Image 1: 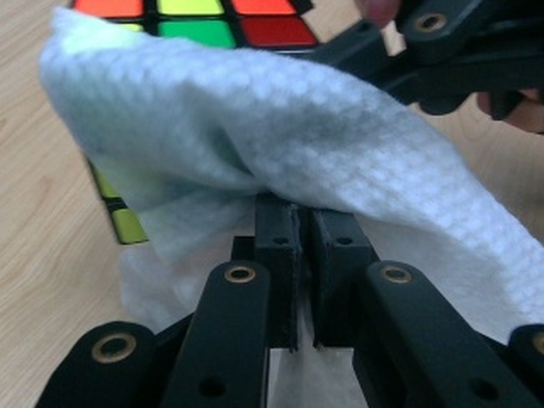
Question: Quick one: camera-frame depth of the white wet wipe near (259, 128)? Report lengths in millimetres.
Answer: 69

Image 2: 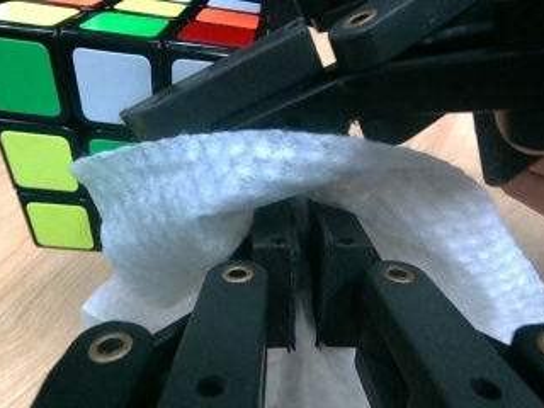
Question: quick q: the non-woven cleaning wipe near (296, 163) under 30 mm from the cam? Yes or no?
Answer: no

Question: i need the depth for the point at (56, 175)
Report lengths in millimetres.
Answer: 71

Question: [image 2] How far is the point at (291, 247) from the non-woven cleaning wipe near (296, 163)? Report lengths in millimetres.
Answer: 23

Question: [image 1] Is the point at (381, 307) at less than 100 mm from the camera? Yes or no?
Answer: yes

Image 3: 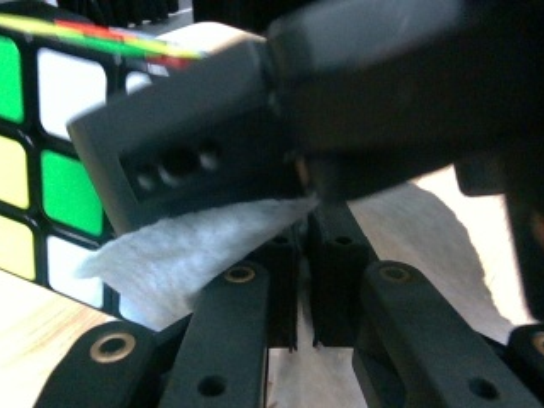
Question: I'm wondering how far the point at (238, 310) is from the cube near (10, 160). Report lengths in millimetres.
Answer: 50

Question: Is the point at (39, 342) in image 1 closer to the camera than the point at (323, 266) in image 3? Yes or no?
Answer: no

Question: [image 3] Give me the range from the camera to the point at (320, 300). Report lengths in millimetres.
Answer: 85

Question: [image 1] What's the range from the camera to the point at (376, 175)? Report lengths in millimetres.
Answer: 85

